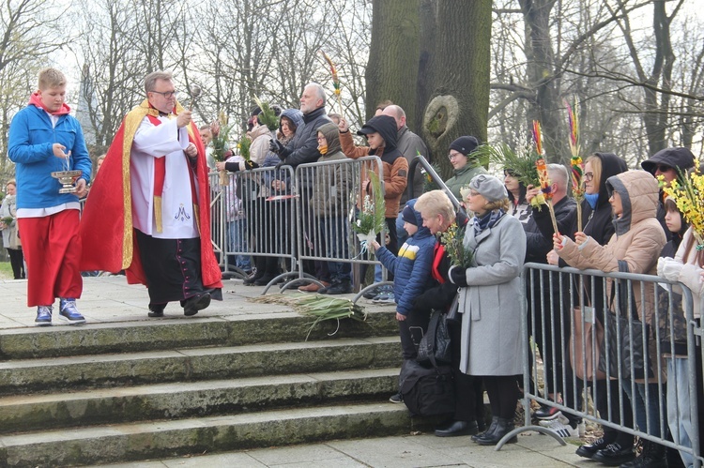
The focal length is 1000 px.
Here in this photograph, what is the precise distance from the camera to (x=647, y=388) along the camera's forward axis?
5.36 metres

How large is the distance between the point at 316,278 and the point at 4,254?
26.9 meters

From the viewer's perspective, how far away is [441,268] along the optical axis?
22.9 feet

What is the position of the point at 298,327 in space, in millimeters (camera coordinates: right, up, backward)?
(-416, -736, -7824)

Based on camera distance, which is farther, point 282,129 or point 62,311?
point 282,129

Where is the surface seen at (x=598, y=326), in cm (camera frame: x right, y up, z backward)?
(145, -55, -585)

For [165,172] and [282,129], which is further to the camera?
[282,129]

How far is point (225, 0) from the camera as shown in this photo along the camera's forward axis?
29156mm

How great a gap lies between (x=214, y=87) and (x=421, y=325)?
23.5 metres

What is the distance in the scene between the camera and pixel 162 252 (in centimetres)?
801

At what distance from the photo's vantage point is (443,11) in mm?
12445

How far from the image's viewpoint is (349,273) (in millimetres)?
9734

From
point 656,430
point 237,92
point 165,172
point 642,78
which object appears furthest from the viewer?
point 237,92

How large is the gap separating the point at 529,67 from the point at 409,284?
19763mm

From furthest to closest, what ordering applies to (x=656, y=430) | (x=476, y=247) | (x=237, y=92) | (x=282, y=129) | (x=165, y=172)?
(x=237, y=92) → (x=282, y=129) → (x=165, y=172) → (x=476, y=247) → (x=656, y=430)

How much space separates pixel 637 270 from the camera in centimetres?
568

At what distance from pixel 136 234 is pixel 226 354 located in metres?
1.45

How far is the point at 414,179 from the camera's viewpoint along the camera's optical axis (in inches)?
364

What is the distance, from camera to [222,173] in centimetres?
1097

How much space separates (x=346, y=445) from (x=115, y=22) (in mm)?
28052

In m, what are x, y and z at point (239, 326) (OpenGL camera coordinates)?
(-0.86, -0.71, -7.64)

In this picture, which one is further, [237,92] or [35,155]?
[237,92]

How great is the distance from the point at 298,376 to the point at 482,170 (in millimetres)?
2307
